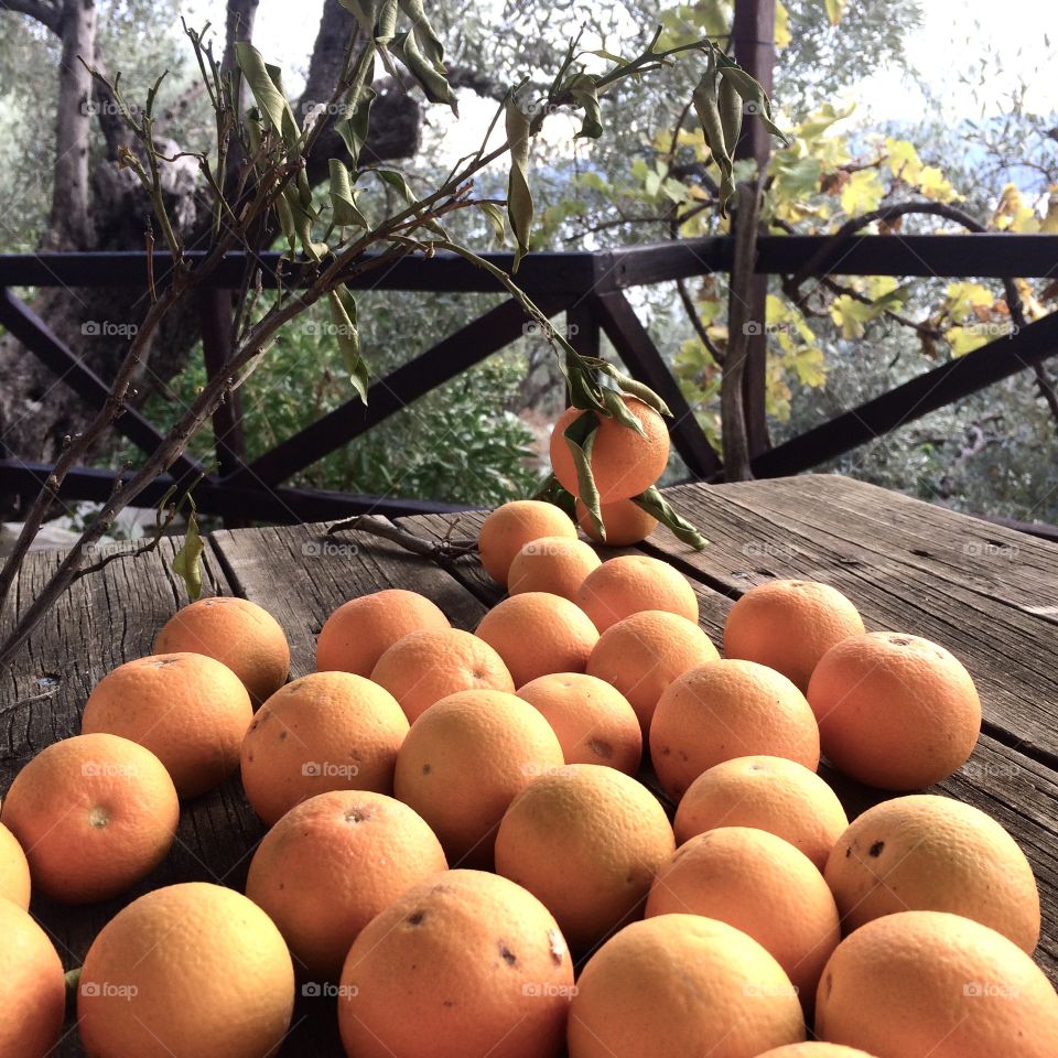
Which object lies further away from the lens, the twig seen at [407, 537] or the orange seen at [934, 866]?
the twig

